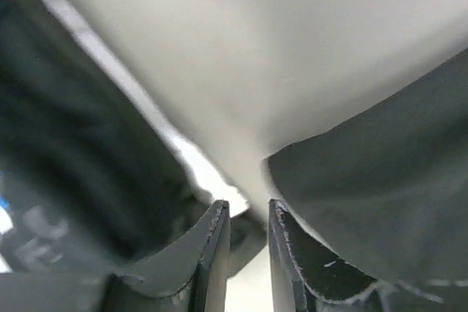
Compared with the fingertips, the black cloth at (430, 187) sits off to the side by 6.4 cm right.
